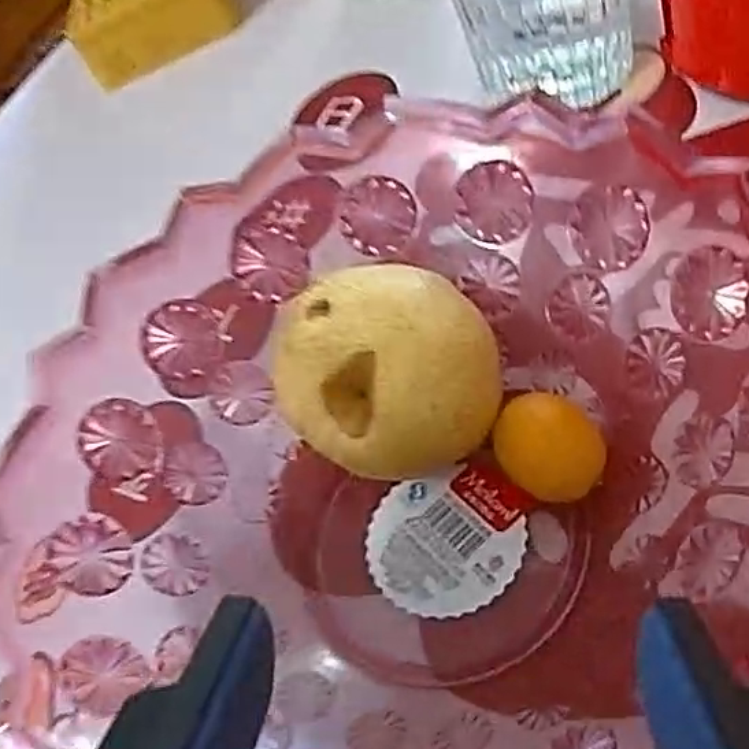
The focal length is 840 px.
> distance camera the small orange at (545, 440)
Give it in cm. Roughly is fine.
25 cm
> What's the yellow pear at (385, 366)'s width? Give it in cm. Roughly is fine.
7 cm
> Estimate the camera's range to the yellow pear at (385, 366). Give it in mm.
243 mm
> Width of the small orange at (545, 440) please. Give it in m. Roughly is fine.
0.04 m
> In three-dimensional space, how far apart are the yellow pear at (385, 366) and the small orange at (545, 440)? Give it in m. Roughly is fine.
0.05 m
